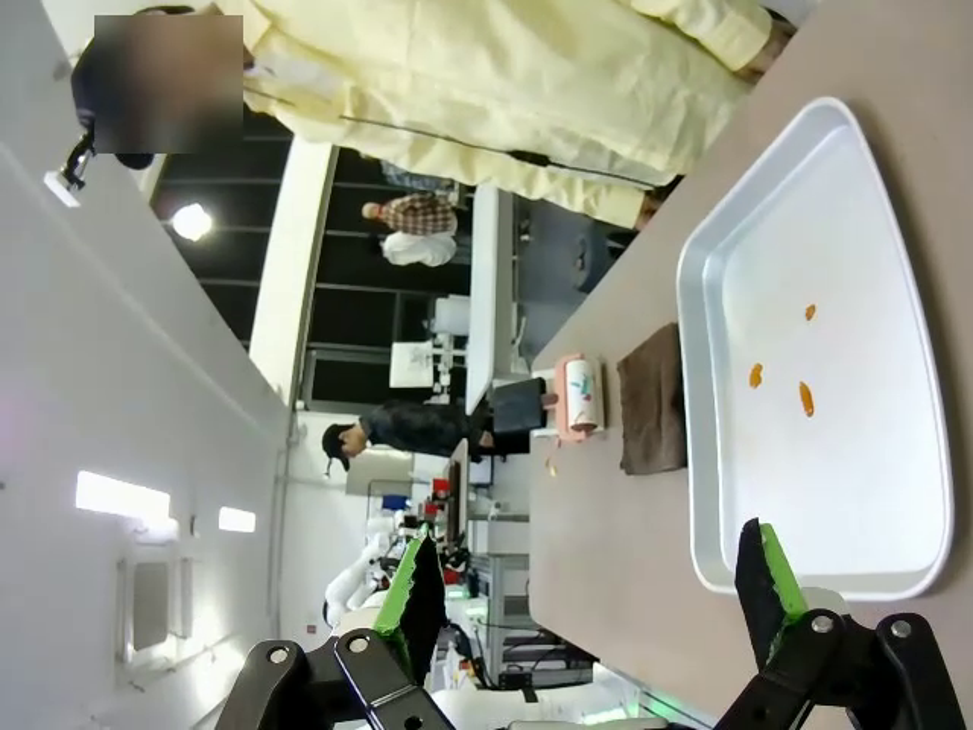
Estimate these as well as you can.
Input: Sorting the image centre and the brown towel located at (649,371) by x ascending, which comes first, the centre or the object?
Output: The centre.
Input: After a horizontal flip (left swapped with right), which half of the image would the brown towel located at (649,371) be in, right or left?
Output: Left.
